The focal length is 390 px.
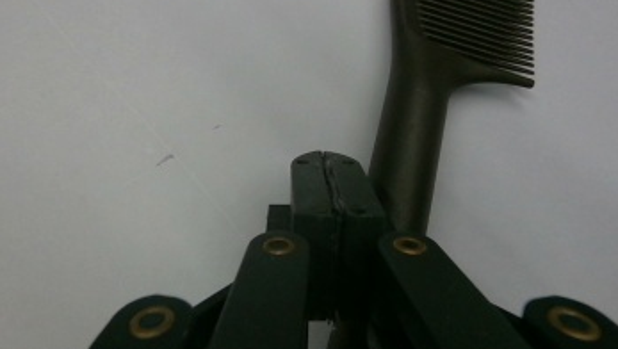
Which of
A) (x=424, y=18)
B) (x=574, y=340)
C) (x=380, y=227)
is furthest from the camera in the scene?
(x=424, y=18)

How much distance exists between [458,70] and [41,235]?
0.132 meters

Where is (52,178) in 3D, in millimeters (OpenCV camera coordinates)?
(-82, 1, 119)

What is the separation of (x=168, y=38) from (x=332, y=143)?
0.225 feet

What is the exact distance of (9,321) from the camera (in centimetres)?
10.8

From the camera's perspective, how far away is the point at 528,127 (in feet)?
0.424

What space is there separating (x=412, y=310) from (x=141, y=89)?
0.363 feet

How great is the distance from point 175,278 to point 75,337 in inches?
1.26

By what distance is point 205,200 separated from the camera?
0.119 m

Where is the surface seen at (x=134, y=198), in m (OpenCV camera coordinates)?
(-0.055, 0.007, 0.118)

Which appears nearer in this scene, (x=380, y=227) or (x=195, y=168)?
(x=380, y=227)

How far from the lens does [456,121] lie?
0.422ft

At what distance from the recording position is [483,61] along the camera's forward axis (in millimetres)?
117

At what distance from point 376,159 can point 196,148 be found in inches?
2.32

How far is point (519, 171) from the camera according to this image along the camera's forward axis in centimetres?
12.6

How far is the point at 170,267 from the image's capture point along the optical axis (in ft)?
0.373

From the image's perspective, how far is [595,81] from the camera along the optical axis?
13.4cm

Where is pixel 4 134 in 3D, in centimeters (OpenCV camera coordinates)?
(-10.1, -1.3, 12.1)

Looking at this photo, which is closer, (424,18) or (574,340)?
(574,340)

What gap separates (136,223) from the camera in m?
0.116

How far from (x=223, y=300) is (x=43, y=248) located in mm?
80

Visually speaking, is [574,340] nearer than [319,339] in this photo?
Yes

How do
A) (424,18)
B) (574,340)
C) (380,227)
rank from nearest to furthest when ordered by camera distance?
(574,340), (380,227), (424,18)
